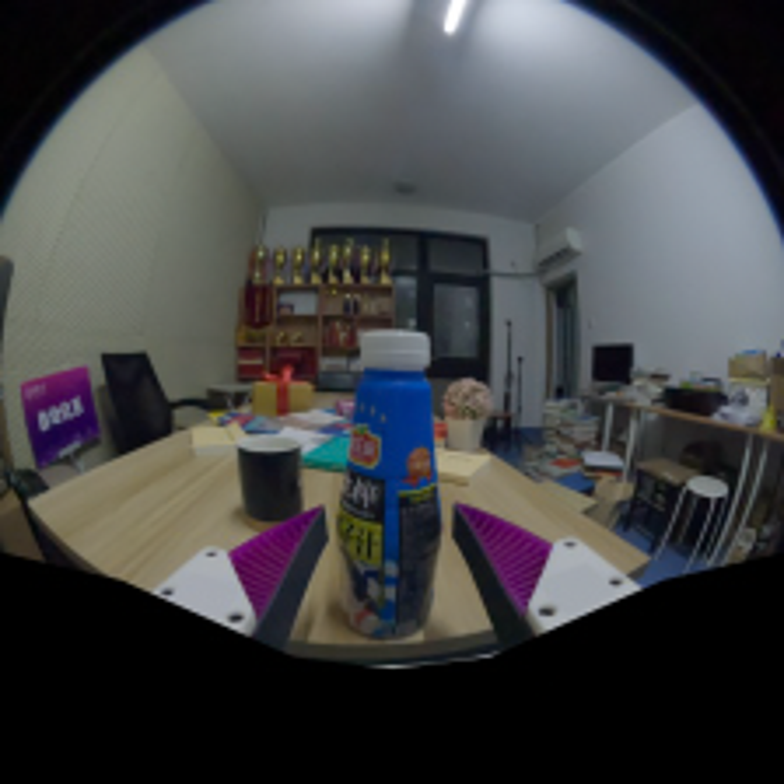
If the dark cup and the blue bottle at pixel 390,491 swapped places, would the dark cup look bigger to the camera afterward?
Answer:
yes
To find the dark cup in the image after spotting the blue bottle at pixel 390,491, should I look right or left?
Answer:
left
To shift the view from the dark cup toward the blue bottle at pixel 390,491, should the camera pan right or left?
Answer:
right
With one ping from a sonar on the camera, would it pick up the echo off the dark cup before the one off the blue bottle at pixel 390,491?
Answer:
no
